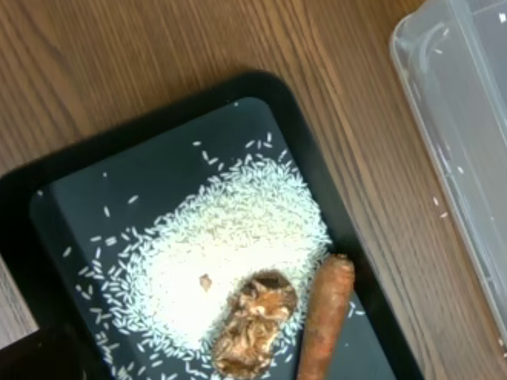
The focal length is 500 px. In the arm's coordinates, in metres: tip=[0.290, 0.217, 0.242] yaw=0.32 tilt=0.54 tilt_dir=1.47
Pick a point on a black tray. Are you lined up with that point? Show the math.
Black tray: pixel (140, 160)
Going straight down, the gripper lands at: (230, 236)
Gap right in the picture: about -0.059 m
Gap up in the picture: about 0.050 m
Picture right, in the arm's axes = (cos(yaw), sin(yaw)) = (cos(0.32), sin(0.32)) = (0.949, 0.315)
Picture up, in the arm's axes = (-sin(yaw), cos(yaw)) = (-0.315, 0.949)
Move = gap right * picture right + gap up * picture up = -0.059 * (0.949, 0.315) + 0.050 * (-0.315, 0.949) = (-0.072, 0.029) m
Target = tip + move = (0.290, 0.217) + (-0.072, 0.029) = (0.218, 0.246) m
Distance to move = sqrt((-0.072)^2 + 0.029^2) = 0.078 m
Lined up (within 0.02 m)? 0.078 >= 0.02, so no
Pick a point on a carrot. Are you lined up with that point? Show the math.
Carrot: pixel (335, 273)
Going straight down, the gripper lands at: (230, 236)
Gap right in the picture: about 0.065 m
Gap up in the picture: about -0.022 m
Picture right, in the arm's axes = (cos(yaw), sin(yaw)) = (cos(0.32), sin(0.32)) = (0.949, 0.315)
Picture up, in the arm's axes = (-sin(yaw), cos(yaw)) = (-0.315, 0.949)
Move = gap right * picture right + gap up * picture up = 0.065 * (0.949, 0.315) + (-0.022) * (-0.315, 0.949) = (0.069, 0.000) m
Target = tip + move = (0.290, 0.217) + (0.069, 0.000) = (0.359, 0.217) m
Distance to move = sqrt(0.069^2 + 0.000^2) = 0.069 m
Lined up (within 0.02 m)? 0.069 >= 0.02, so no
